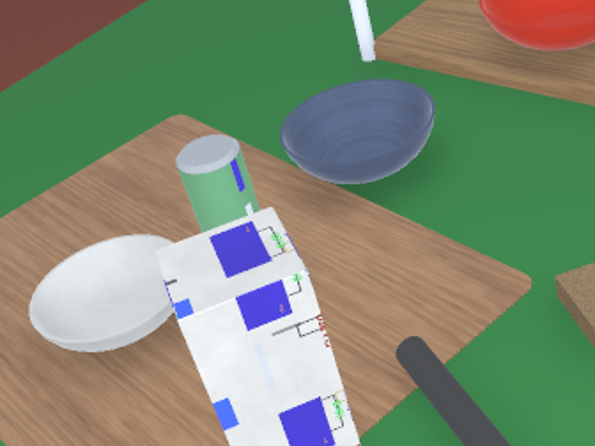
The bowl at <560, 2> appears at a camera distance of 1133 mm.
Point <477, 43> appears at a camera distance of 1122 mm.
Point <335, 386> appears at a camera distance of 595 mm.
Point <89, 299> appears at a camera distance of 927 mm.
Point <248, 142> appears at a camera distance of 1097 mm.
Point <581, 73> appears at a camera distance of 1022 mm.
Between point <100, 80> and point <455, 436>, the one closer to the camera is point <455, 436>.
